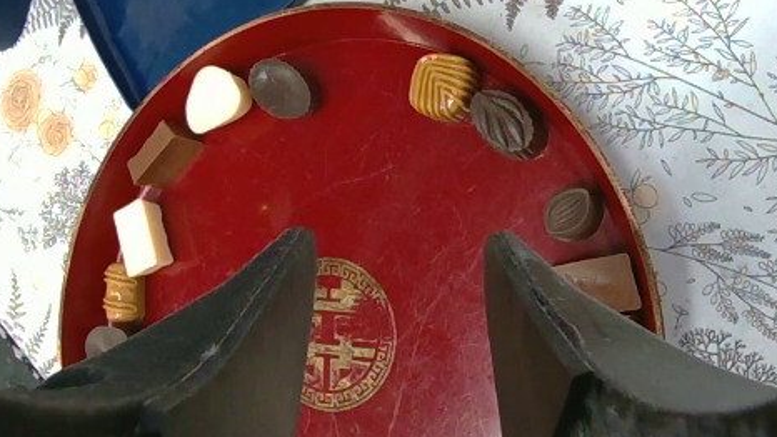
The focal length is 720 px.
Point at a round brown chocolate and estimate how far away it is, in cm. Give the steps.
Location: (279, 87)
Edge pixels: (255, 65), (304, 114)
Span in the image = √((304 - 255)² + (114 - 65)²) = 69 px
Physical span ≈ 3.4 cm
Distance = focal length · physical span / span in the image = 720 · 3.4 / 69 = 35.5 cm
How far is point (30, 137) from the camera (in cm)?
44.4
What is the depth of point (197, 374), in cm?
7.4
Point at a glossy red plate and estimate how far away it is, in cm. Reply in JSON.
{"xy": [367, 174], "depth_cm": 33.7}
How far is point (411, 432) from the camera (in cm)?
31.4
